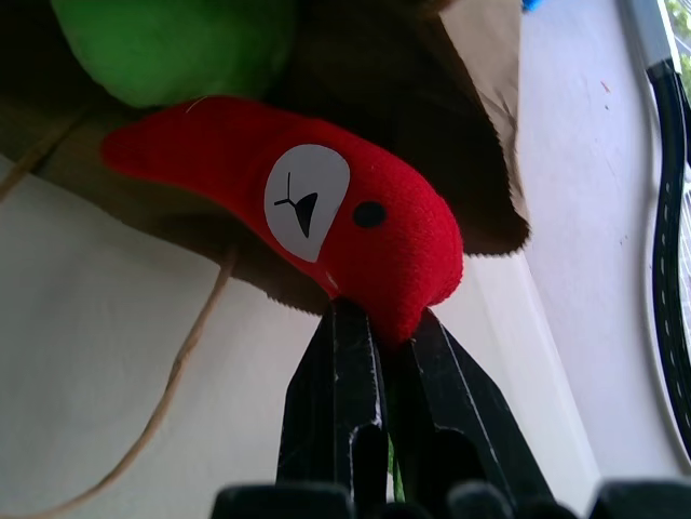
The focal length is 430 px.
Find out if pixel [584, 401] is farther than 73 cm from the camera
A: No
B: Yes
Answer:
A
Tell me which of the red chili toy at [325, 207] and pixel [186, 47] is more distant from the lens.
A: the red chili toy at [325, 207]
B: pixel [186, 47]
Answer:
B
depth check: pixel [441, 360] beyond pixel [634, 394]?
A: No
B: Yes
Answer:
A
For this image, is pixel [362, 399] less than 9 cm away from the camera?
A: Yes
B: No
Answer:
A
